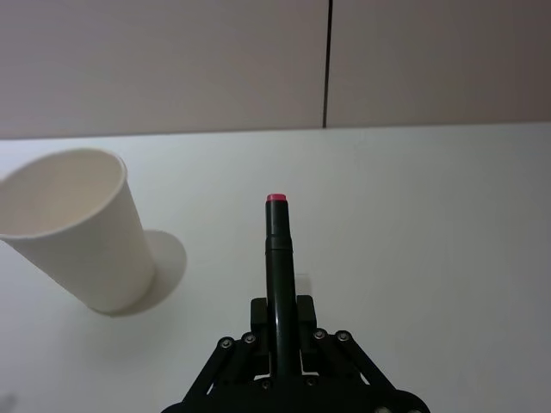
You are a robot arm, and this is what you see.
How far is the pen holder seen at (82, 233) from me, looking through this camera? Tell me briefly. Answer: 19.2 cm or so.
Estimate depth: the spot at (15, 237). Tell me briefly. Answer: Looks like 17.9 cm.
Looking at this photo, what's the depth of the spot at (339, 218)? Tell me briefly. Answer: I'd say 33.5 cm.
